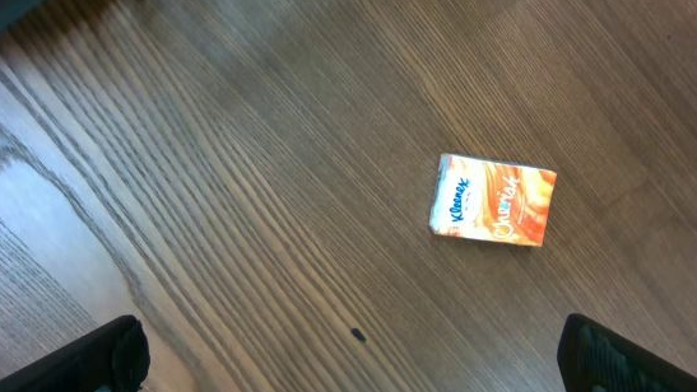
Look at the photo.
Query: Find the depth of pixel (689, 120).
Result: Approximately 12.0 inches.
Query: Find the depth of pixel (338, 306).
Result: Approximately 11.5 inches.
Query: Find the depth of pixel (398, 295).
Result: Approximately 11.6 inches.
